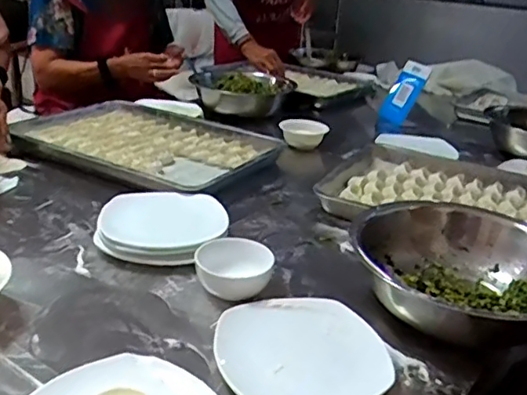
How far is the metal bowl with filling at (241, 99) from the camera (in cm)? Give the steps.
Edge pixels: (189, 76), (294, 90)
Physical size: about 29.0 cm
Apparent size = sqrt((294 - 189)^2 + (90 - 76)^2) = 106 px
Focal length: about 560 px
Depth = focal length * physical size / apparent size = 560 * 29.0 / 106 = 153.2 cm
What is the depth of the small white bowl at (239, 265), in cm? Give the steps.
Edge pixels: (193, 260), (275, 260)
Physical size: about 10.5 cm
Apparent size = 275 - 193 = 82 px
Depth = focal length * physical size / apparent size = 560 * 10.5 / 82 = 71.7 cm
